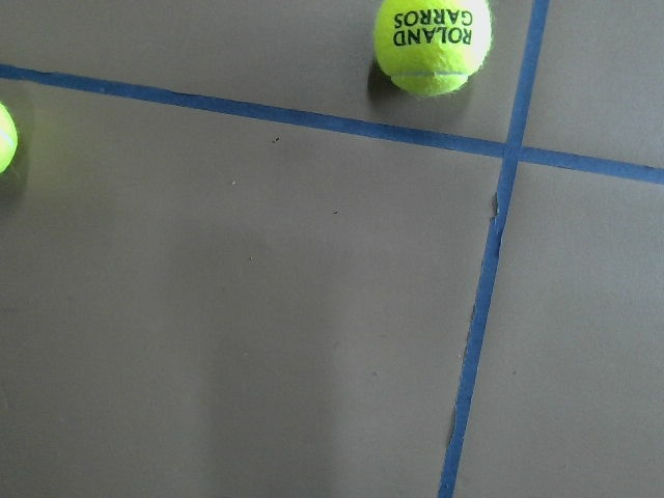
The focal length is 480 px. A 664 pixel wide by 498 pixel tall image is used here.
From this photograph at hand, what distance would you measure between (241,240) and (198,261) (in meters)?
0.035

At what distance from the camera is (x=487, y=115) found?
0.324 m

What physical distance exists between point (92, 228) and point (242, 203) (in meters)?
0.112

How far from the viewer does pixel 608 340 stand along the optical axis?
1.069ft

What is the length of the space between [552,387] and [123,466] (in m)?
0.314

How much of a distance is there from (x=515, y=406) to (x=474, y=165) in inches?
6.66

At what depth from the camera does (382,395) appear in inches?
13.32

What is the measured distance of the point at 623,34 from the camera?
316 millimetres

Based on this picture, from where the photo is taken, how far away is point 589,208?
1.057ft

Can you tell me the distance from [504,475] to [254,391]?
0.186m

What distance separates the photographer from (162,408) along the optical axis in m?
0.350

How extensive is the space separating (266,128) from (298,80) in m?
0.040

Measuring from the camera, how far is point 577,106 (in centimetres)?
32.0

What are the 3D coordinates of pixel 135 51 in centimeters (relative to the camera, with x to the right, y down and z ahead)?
(-14.0, -13.9, 34.0)

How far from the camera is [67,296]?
350 millimetres

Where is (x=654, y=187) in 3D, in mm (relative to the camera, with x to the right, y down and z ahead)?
(215, -40, 319)

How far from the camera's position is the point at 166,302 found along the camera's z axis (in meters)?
0.346

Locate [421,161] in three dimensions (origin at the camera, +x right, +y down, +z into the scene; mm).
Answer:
(62, -59, 329)
